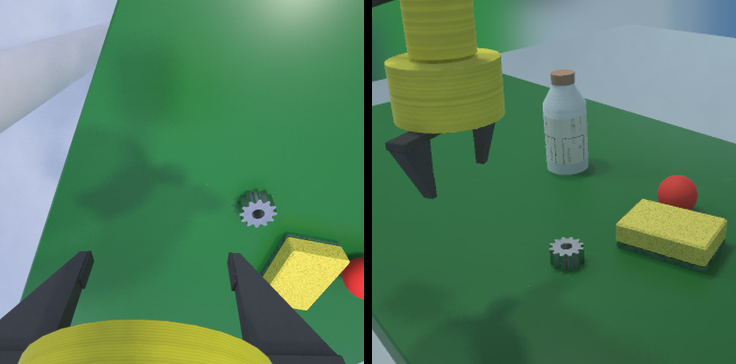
What's the depth to the sponge near (x=304, y=268), in metres? Answer in a sentence.
Answer: The sponge near (x=304, y=268) sits 0.264 meters from the camera.
What is the distance between the gear near (x=257, y=203) and the sponge near (x=304, y=268), measured point to point, in metres? Answer in a sentence.
Answer: A straight line from the gear near (x=257, y=203) to the sponge near (x=304, y=268) would be 0.093 meters long.
Not the pixel distance, the real one: how far is pixel (x=149, y=295) from pixel (x=20, y=251), in metres? Answer in a sentence.
Answer: A string stretched from pixel (x=149, y=295) to pixel (x=20, y=251) would measure 1.733 meters.
Estimate the distance from the camera to pixel (x=20, y=251). Answer in metres. Answer in a sentence.
Answer: The camera depth at pixel (x=20, y=251) is 1.721 meters.
Please report the distance between the lens and pixel (x=192, y=175). Answer in metres. Answer in a sentence.
Answer: In camera coordinates, pixel (x=192, y=175) has a depth of 0.241 meters.
Estimate depth: pixel (x=154, y=1). Answer in metres. Answer in a sentence.
Answer: The depth of pixel (x=154, y=1) is 0.169 meters.
